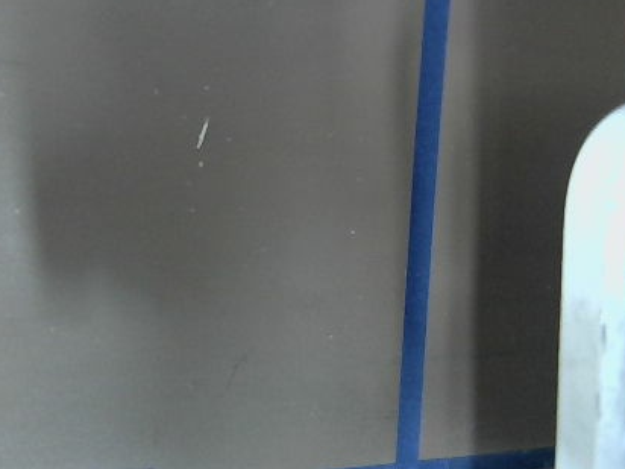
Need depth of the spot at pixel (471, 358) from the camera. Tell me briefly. The camera is 28.6 cm from the spot at pixel (471, 358).
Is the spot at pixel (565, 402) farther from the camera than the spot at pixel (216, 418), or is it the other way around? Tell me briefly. The spot at pixel (216, 418) is more distant.
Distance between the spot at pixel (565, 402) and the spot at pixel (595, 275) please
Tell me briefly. 2.7 cm or so.
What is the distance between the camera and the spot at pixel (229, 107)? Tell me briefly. Its depth is about 24.1 cm.
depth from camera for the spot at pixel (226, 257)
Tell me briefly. Somewhere near 25.0 cm.
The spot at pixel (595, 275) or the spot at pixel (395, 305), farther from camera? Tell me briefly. The spot at pixel (395, 305), I'd say.
